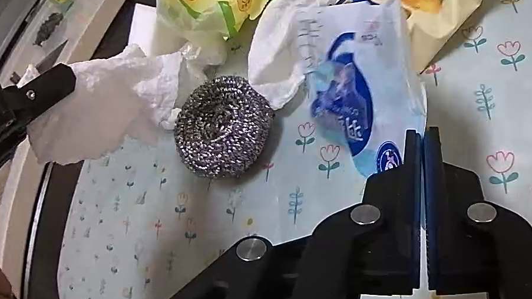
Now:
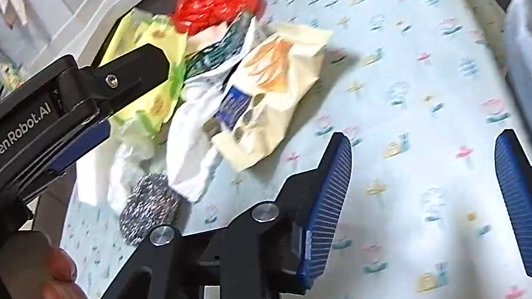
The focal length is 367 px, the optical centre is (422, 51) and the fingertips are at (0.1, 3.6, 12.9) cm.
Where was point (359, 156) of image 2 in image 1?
[524, 75]
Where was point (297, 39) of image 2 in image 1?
out of view
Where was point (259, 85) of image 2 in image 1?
out of view
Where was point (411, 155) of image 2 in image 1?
out of view
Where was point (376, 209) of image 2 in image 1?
out of view
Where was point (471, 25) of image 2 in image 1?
out of view
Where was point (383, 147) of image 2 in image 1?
out of view
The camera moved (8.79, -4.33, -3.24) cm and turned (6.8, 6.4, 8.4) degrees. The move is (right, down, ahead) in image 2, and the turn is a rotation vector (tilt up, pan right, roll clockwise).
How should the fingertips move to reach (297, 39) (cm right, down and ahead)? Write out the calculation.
In image 1: out of view, so can't triangulate
Depth by eye ≈ 30.8 cm
Right of the camera ≈ -10.9 cm
Down from the camera ≈ -1.1 cm
From the fingertips = (right, down, depth) - fingertips = (-10.9, -1.1, 30.8) - (0.1, 3.6, 12.9) = (-11.0, -4.7, 17.9) cm
Between the fingers? no
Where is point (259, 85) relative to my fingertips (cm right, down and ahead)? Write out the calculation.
In image 1: out of view, so can't triangulate
Depth by eye ≈ 29.7 cm
Right of the camera ≈ -14.3 cm
Down from the camera ≈ 3.0 cm
From the fingertips = (right, down, depth) - fingertips = (-14.3, 3.0, 29.7) - (0.1, 3.6, 12.9) = (-14.4, -0.6, 16.8) cm
Between the fingers? no
